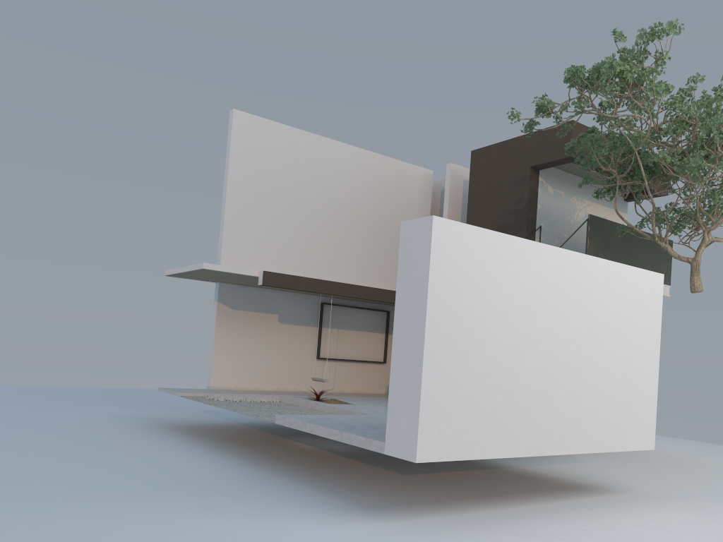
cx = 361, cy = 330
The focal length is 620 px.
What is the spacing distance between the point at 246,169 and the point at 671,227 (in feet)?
26.8

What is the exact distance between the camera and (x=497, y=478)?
8.87 metres

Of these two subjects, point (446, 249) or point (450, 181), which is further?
point (450, 181)

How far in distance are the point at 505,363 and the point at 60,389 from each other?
49.9ft

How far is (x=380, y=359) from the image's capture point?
15178 mm

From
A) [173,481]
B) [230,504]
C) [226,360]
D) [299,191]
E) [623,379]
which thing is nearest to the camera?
[230,504]

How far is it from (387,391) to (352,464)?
626 cm

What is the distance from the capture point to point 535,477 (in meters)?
9.21

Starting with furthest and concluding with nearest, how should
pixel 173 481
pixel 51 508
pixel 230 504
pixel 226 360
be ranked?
pixel 226 360 > pixel 173 481 > pixel 230 504 > pixel 51 508

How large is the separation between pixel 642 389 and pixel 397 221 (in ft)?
28.1

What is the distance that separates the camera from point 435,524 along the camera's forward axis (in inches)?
242

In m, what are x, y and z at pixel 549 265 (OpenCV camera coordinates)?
(2.11, -0.73, 6.99)

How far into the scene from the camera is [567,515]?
695 cm

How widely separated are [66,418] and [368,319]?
22.4ft

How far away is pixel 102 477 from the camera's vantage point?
23.4 ft

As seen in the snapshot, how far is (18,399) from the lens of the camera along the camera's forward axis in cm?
1452

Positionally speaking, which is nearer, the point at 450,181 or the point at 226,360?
the point at 226,360

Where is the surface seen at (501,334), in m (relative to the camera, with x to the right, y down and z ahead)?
(1.47, 0.04, 6.54)

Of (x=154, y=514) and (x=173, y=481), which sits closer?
(x=154, y=514)

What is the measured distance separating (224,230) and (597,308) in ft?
26.0

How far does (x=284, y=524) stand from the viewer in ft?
19.0

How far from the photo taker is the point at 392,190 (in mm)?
15351

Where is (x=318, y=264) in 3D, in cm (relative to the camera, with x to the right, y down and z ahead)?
(-97, -149, 1413)
